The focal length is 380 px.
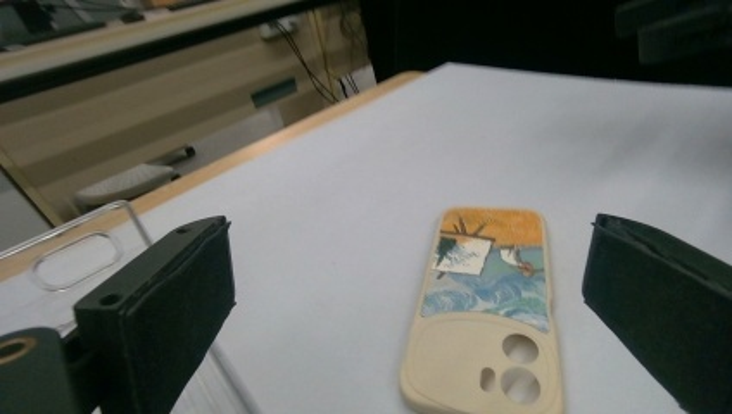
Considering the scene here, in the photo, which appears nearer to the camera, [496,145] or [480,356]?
[480,356]

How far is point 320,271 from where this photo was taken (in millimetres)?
296

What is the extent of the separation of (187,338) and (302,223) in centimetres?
28.4

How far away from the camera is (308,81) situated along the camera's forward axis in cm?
169.6

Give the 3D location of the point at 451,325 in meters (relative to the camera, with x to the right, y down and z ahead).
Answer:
(0.051, 0.071, 0.224)

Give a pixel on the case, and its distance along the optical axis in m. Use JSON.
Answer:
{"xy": [487, 311], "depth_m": 0.225}

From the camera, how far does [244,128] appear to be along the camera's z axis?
230.8 cm

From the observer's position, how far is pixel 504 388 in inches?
7.48

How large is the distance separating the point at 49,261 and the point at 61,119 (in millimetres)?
1067

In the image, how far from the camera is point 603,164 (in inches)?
13.59

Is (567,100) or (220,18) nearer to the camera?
(567,100)

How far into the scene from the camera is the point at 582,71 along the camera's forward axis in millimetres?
1166

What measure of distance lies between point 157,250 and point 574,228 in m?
0.292

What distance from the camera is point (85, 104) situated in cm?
119.4

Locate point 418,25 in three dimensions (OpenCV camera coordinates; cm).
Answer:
(20.7, -72.7, 149.3)

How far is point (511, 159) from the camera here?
38.1 centimetres

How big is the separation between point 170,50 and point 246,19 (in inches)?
9.39

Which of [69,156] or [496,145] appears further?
[69,156]
